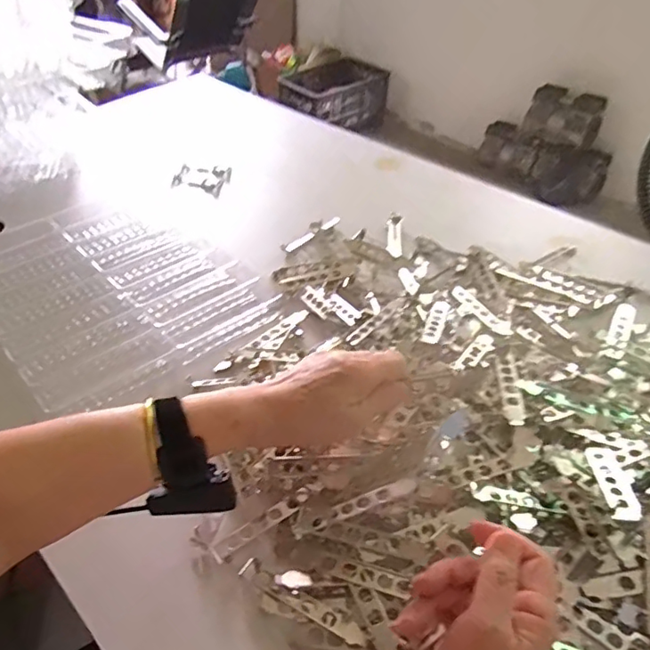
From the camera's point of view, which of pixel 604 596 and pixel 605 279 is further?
pixel 605 279

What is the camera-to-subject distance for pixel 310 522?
1.553ft

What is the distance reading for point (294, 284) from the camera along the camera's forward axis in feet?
2.491

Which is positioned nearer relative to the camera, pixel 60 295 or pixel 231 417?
pixel 231 417

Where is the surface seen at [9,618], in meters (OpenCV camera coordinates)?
(-0.258, 0.239, 0.390)

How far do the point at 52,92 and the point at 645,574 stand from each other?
1093 mm

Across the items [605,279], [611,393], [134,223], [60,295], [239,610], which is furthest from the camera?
[134,223]

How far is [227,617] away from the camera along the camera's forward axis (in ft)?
1.392

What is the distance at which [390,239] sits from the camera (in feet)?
2.796

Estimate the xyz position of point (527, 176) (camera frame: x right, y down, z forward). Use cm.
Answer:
(80.0, -57.4, 239.5)

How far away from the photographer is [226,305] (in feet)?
2.408

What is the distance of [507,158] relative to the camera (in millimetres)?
2461

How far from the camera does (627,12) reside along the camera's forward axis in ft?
7.795

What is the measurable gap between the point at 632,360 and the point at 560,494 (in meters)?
0.246

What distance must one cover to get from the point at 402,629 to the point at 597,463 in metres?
0.257

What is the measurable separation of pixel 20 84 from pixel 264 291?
1.771 ft

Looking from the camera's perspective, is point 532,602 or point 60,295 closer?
point 532,602

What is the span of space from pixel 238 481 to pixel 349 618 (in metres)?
0.165

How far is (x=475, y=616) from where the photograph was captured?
0.332 meters

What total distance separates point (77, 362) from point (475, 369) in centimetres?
46.6

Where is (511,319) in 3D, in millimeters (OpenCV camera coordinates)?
(228, -2, 710)

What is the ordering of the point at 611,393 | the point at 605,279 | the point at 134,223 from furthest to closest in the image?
the point at 134,223, the point at 605,279, the point at 611,393

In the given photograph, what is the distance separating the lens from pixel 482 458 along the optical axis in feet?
1.721
